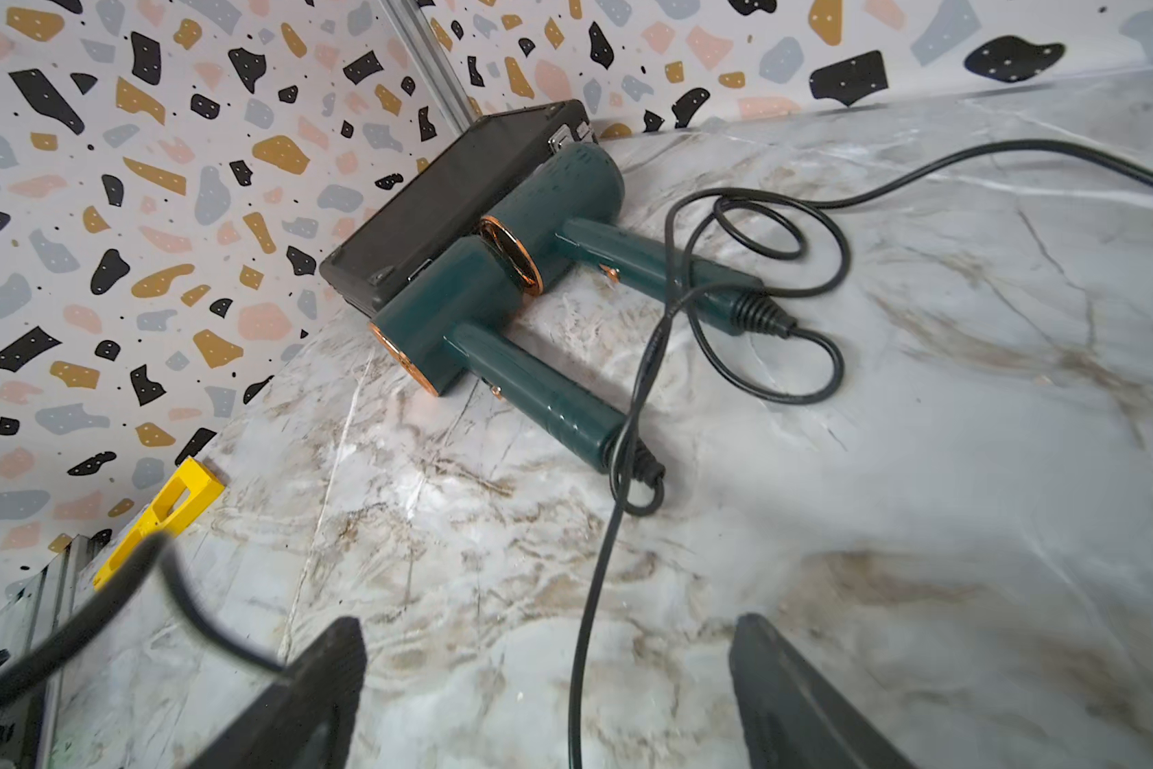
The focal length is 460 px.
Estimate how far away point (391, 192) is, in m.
0.696
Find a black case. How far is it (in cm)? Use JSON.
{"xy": [432, 213], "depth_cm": 47.0}
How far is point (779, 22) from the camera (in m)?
0.387
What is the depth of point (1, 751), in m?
0.344
